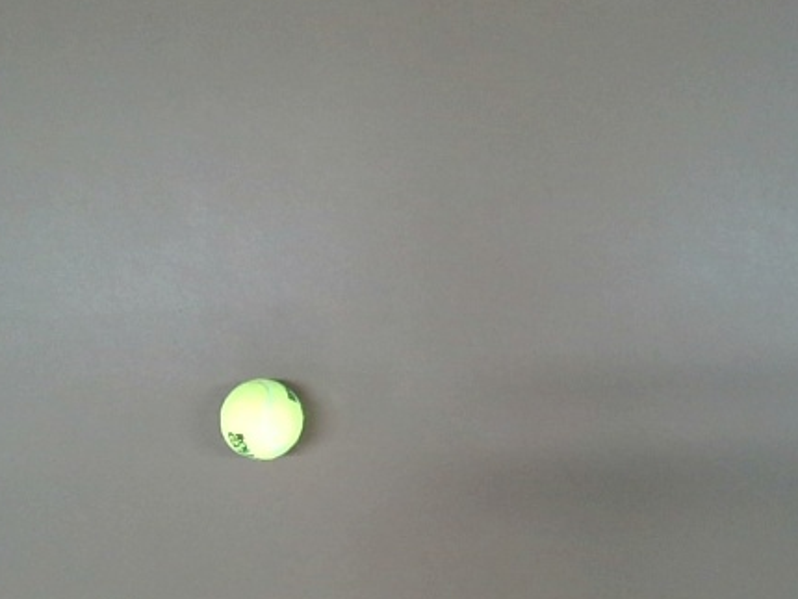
### Edge to edge, how wide is the tennis ball at 262,408?
Roughly 2.6 inches.

